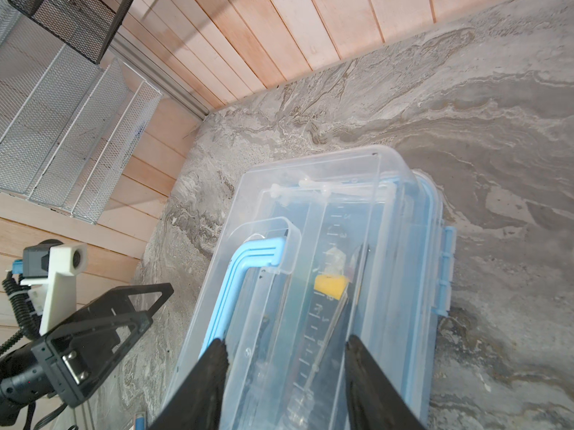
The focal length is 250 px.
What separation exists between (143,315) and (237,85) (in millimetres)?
538

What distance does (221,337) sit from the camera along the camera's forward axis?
6.72 inches

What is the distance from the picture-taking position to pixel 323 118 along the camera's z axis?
1.230 ft

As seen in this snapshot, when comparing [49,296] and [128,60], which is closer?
[49,296]

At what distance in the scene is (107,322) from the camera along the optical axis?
0.240m

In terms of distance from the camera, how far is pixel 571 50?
20.8cm

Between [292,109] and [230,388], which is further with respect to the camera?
[292,109]

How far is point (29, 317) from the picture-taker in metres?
0.242

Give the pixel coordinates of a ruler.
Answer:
(326, 311)

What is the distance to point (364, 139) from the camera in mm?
310

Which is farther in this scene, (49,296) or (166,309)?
(166,309)

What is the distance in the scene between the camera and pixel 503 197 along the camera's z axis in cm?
20.0

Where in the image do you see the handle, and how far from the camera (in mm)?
[246, 257], 169 mm

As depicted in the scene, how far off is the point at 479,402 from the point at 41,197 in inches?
28.93

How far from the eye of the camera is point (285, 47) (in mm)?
458

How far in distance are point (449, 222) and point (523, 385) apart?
11.0 centimetres

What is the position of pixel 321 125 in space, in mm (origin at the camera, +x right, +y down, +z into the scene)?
(52, -129, 372)

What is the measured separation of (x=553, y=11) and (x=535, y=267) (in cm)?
22.5

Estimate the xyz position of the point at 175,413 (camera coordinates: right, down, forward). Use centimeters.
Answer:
(-2.8, 4.6, 6.1)
